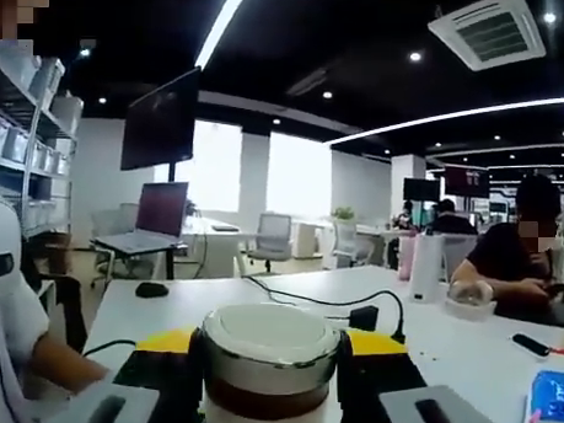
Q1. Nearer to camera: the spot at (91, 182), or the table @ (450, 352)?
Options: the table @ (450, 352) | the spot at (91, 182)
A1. the table @ (450, 352)

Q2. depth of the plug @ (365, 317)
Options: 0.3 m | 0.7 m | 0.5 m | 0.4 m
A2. 0.5 m

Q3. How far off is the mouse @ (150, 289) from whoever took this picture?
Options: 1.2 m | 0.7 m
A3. 0.7 m

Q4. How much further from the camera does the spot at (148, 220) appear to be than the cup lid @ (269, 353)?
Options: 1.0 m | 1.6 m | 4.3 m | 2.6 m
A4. 1.0 m

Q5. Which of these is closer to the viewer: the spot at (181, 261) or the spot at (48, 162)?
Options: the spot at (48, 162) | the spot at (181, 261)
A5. the spot at (48, 162)

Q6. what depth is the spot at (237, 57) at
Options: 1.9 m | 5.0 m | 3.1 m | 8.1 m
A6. 3.1 m

